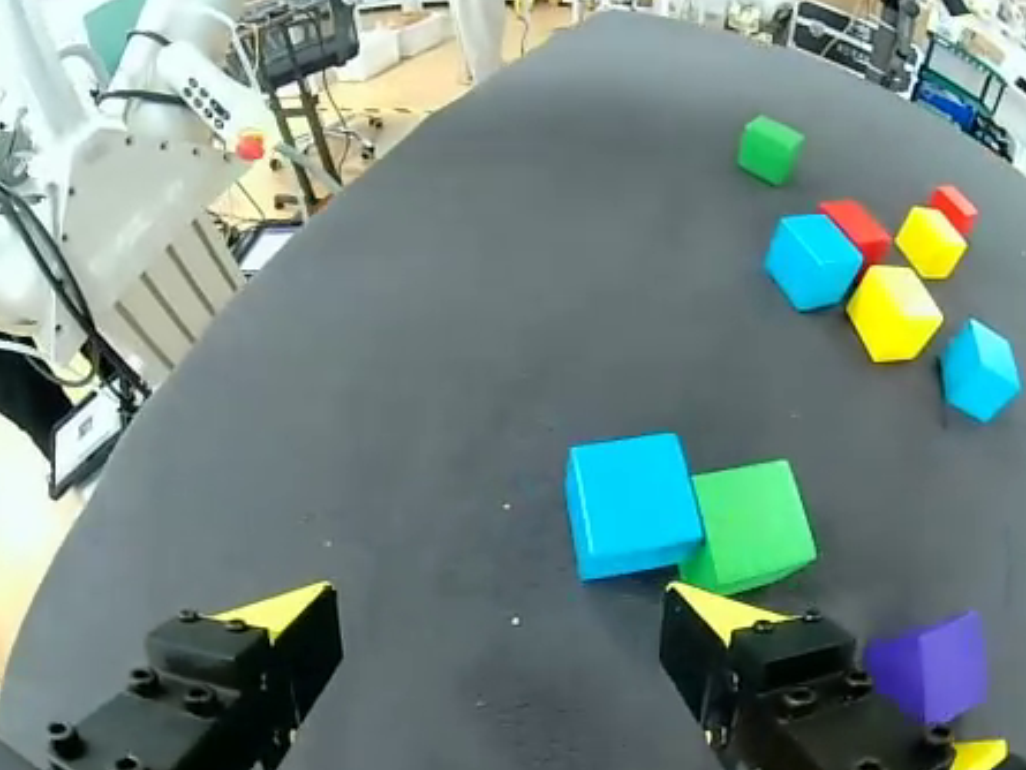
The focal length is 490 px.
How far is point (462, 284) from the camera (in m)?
0.197
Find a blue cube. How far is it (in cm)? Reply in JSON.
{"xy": [628, 487], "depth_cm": 11.6}
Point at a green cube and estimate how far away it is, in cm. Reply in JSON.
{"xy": [757, 529], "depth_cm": 10.9}
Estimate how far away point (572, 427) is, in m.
0.160
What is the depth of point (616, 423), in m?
0.160
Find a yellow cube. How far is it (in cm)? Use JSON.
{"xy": [895, 314], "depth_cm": 14.9}
